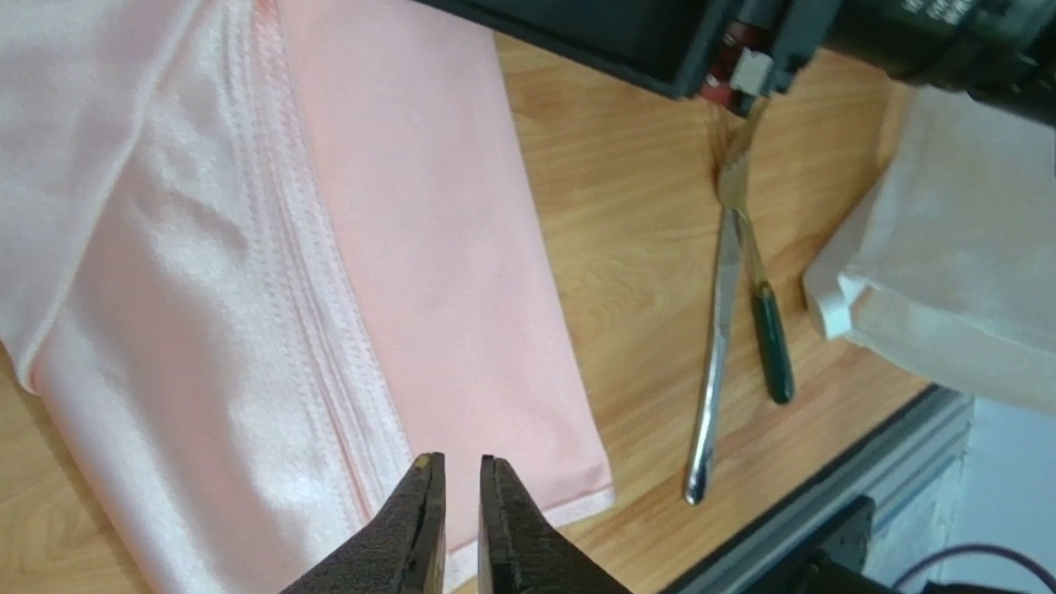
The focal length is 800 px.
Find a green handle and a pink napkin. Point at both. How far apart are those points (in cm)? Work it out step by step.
Green handle: pixel (767, 312), depth ≈ 40.9 cm
Pink napkin: pixel (239, 235), depth ≈ 22.1 cm
Difference across the image ≈ 21.8 cm
Depth difference = 40.9 - 22.1 = 18.8 cm
Straight-line distance = √(difference across the image² + depth difference²) = √(21.8² + 18.8²) = 28.8 cm
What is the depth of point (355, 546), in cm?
9.8
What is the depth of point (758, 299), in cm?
40.6
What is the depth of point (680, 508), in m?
0.421
